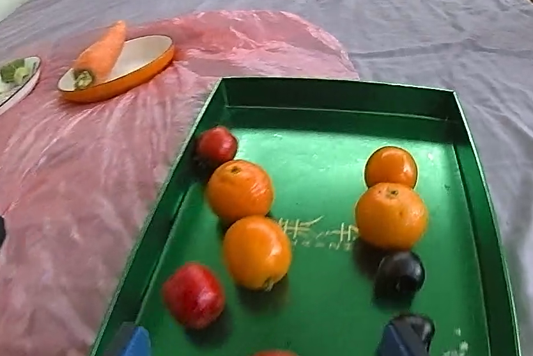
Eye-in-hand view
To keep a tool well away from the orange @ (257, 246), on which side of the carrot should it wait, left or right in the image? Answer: left
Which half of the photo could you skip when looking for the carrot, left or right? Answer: right
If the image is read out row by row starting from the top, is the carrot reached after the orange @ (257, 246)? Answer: no
